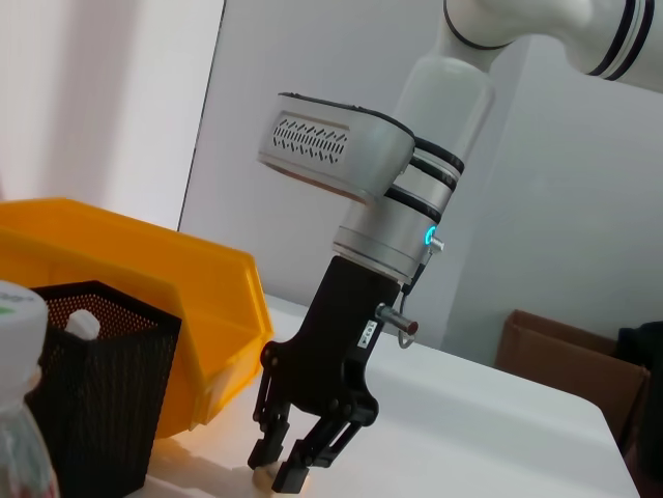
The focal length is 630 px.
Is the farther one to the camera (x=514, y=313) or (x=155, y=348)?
(x=514, y=313)

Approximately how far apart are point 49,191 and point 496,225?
234.3 cm

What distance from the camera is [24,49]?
53.7 centimetres

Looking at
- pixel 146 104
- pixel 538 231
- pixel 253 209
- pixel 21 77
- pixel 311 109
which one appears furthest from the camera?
pixel 538 231

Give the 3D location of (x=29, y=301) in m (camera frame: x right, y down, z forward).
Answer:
(-0.070, 0.012, 0.150)

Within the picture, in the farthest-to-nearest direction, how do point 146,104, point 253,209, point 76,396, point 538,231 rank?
point 538,231
point 253,209
point 146,104
point 76,396

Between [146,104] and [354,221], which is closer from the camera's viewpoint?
[354,221]

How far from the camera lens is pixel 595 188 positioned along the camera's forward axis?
264.6cm

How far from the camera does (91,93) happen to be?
64.1cm

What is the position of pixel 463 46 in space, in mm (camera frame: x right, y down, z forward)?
(94, -140, 430)

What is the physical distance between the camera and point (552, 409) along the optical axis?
712 millimetres

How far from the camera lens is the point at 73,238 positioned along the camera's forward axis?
1.791 ft

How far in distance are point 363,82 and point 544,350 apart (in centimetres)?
187.3

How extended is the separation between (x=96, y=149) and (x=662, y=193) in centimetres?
253.3

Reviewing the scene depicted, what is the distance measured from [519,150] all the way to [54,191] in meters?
2.330

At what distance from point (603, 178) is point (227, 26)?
219.5 centimetres

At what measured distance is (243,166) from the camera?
34.76 inches

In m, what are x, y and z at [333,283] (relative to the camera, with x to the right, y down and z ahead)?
(0.005, 0.020, 0.391)

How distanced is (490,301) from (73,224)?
245.8cm

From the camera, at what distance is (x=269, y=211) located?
0.885 metres

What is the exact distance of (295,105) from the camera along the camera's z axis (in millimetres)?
372

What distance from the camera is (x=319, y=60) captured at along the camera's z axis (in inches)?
33.06

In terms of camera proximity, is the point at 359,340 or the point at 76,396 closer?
the point at 76,396
